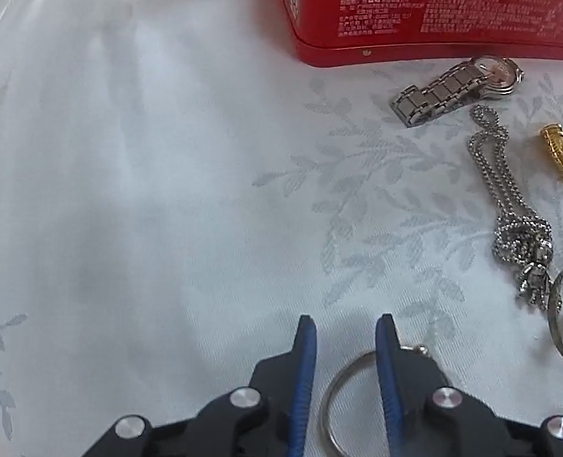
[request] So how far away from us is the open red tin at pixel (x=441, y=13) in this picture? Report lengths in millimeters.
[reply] 154 mm
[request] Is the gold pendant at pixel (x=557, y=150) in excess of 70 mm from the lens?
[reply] yes
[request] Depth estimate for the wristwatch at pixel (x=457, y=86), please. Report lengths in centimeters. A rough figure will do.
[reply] 16 cm
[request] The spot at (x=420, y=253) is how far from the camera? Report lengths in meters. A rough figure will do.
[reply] 0.14 m
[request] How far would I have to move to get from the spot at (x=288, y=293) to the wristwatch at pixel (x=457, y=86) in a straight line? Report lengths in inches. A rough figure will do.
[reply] 5 in
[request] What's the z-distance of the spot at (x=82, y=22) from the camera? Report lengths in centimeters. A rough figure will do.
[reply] 23 cm
